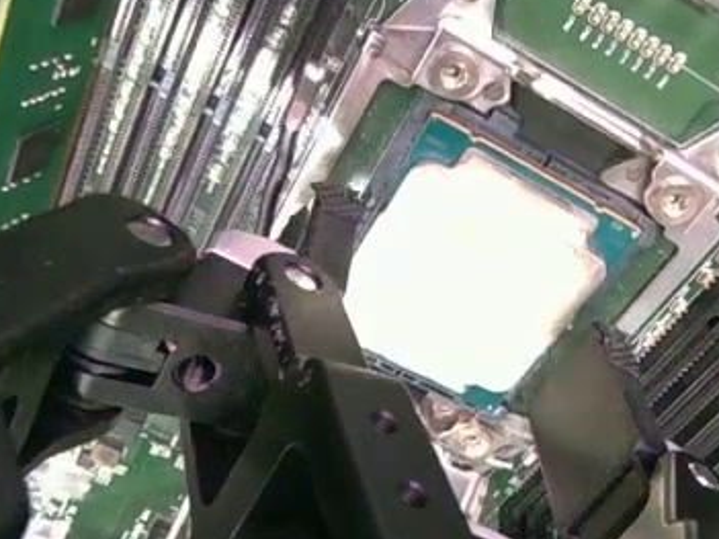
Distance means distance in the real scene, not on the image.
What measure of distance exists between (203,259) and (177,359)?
0.018m

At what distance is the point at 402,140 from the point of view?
149 millimetres

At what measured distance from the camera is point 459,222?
151mm

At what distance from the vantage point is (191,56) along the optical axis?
5.80 inches

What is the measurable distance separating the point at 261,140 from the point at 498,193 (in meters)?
0.045

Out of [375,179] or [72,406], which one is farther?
[375,179]

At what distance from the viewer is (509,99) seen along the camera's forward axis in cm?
14.4

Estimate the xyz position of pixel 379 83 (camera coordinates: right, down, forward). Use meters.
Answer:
(0.004, -0.032, 0.146)

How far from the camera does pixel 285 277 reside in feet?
0.368

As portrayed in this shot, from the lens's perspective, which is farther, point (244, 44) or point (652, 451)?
point (244, 44)

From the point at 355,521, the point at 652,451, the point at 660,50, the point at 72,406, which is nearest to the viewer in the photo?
the point at 355,521

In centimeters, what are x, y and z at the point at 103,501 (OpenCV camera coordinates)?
(-6.8, 6.2, 21.5)

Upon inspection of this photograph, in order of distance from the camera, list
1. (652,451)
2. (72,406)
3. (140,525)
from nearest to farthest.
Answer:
(72,406) → (652,451) → (140,525)

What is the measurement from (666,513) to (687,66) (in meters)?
0.078

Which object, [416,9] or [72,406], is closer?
[72,406]

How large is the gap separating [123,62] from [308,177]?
0.124ft

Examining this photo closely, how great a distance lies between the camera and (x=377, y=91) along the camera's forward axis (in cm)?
14.7

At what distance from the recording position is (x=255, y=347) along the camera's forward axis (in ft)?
0.343

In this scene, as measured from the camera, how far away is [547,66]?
5.58 inches

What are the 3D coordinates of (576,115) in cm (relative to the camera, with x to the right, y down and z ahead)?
(3.7, -2.6, 13.9)

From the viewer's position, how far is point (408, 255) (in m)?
0.156

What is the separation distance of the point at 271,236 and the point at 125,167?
0.030 metres
